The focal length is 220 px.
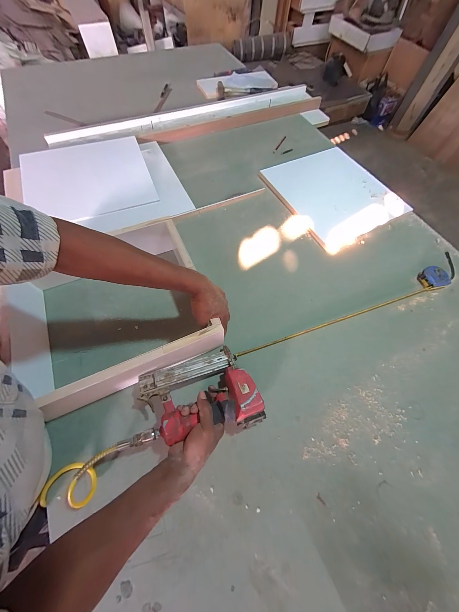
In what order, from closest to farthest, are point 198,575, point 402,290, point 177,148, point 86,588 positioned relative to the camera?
point 86,588
point 198,575
point 402,290
point 177,148

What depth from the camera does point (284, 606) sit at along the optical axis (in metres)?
0.353

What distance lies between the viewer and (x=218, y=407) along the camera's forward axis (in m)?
0.435

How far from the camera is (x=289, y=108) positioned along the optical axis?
105.7 cm

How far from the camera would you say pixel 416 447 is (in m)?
0.467

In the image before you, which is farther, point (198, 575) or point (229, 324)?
point (229, 324)

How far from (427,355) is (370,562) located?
448 mm

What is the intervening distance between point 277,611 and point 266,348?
42.9cm

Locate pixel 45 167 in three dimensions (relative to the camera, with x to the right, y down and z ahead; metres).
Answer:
(-0.656, -0.493, 0.782)

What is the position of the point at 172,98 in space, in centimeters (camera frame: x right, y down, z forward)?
(-30.3, -109.9, 116.2)

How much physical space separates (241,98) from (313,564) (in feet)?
5.358

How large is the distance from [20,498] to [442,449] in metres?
0.750

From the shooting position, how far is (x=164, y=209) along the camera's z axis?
2.382 feet

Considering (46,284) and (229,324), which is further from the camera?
(46,284)

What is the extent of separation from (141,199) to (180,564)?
0.900 m

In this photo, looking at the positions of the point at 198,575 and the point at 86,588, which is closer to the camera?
the point at 86,588

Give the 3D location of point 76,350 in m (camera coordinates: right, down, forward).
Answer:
(-0.365, 0.106, 0.522)

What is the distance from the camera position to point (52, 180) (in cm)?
75.9

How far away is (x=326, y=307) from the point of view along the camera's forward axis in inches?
23.57

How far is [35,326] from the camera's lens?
0.532 metres

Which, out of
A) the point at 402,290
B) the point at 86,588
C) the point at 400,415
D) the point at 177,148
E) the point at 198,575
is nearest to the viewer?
the point at 86,588

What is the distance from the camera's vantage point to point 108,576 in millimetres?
275

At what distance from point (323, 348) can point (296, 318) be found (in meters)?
0.099
